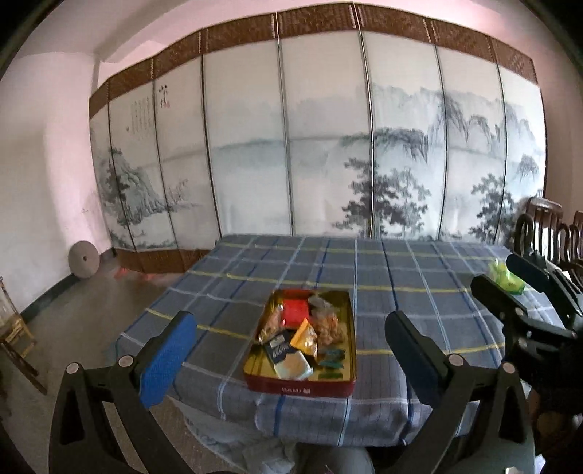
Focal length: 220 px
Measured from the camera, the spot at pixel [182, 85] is 109.6 cm away.
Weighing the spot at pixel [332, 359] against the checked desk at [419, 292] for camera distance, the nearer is the spot at pixel [332, 359].
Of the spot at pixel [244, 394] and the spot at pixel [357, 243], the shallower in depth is the spot at pixel [244, 394].
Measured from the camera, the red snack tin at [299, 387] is 28.8 cm away.
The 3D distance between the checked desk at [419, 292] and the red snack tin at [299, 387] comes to 40.8 cm.
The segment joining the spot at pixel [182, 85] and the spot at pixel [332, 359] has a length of 170.1 cm.
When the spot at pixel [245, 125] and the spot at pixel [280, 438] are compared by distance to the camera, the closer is the spot at pixel [280, 438].
